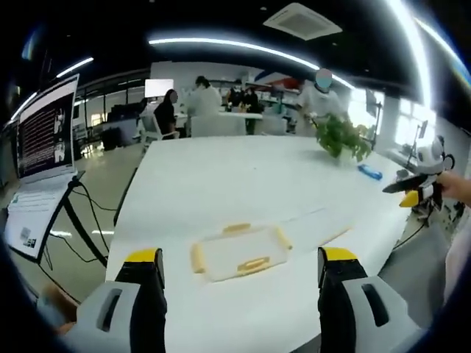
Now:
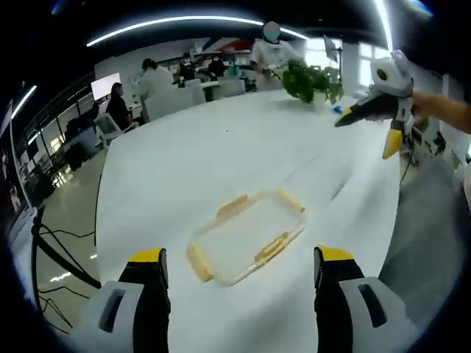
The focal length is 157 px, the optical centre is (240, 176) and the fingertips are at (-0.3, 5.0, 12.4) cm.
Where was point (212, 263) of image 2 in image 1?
[206, 262]
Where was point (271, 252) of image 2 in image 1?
[252, 268]
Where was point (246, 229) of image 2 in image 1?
[240, 247]
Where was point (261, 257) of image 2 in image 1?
[243, 268]
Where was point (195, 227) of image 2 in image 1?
[200, 235]
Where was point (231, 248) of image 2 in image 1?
[224, 257]
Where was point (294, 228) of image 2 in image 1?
[277, 258]
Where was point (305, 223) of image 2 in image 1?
[288, 258]
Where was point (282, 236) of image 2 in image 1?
[264, 258]
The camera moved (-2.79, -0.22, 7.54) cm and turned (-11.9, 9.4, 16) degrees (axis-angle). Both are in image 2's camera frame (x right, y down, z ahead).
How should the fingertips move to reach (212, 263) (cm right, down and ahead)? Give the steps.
In image 1: (206, 262)
Lens distortion: too large to triangulate
Estimated depth ≈ 20.0 cm
Right of the camera ≈ -4.1 cm
Down from the camera ≈ 12.7 cm
Offset = (right, down, depth) - fingertips = (-4.1, 12.7, 20.0) - (-0.3, 5.0, 12.4) = (-3.8, 7.7, 7.6) cm
Between the fingers? no
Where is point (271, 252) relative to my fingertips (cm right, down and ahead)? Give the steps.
In image 1: (252, 268)
Lens distortion: too large to triangulate
Estimated depth ≈ 19.4 cm
Right of the camera ≈ 4.4 cm
Down from the camera ≈ 10.5 cm
Offset = (right, down, depth) - fingertips = (4.4, 10.5, 19.4) - (-0.3, 5.0, 12.4) = (4.7, 5.5, 7.0) cm
Between the fingers? no
